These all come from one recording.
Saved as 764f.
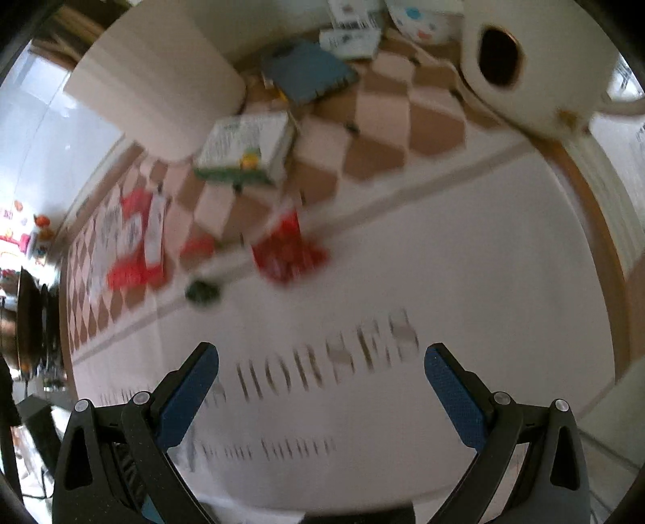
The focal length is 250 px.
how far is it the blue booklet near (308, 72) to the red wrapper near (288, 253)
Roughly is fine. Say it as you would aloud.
Twenty centimetres.

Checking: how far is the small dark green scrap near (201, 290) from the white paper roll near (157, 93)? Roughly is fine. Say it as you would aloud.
Twenty centimetres.

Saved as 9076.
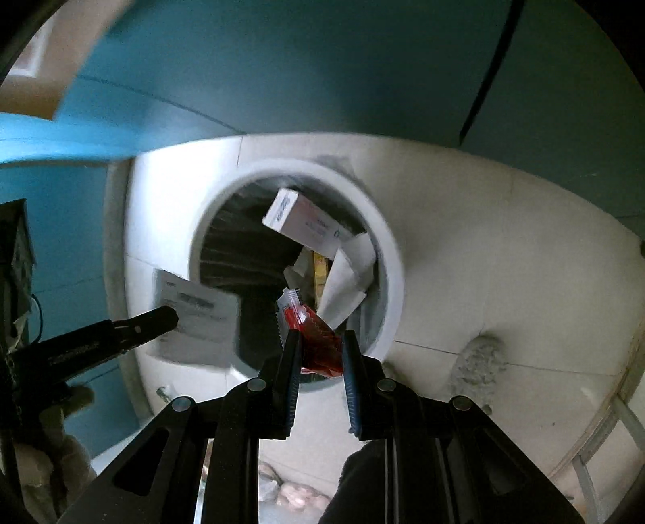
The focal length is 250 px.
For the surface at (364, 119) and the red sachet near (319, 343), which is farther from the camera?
The surface at (364, 119).

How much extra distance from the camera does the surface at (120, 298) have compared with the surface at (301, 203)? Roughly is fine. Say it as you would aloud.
Fifty-two centimetres.

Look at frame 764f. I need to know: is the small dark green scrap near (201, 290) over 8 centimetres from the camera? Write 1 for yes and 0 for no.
1

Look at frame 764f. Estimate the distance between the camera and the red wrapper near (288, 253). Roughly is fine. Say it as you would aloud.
Eighteen centimetres.

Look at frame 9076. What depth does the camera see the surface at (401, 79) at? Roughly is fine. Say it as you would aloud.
Seventeen centimetres.

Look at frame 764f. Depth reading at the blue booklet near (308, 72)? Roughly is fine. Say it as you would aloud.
Twenty centimetres.

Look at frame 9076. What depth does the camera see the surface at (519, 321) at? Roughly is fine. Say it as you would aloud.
Thirty-three centimetres.

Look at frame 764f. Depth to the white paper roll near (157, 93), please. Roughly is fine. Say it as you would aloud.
Fifteen centimetres.

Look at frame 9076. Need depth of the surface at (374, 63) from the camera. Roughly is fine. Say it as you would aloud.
Fifteen centimetres.

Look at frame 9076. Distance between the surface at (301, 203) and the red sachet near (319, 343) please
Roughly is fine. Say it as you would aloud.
Fifteen centimetres.

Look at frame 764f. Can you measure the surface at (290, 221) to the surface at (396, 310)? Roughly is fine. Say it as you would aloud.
Ten centimetres.

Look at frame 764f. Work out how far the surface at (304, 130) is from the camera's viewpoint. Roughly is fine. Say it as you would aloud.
Twenty-one centimetres.

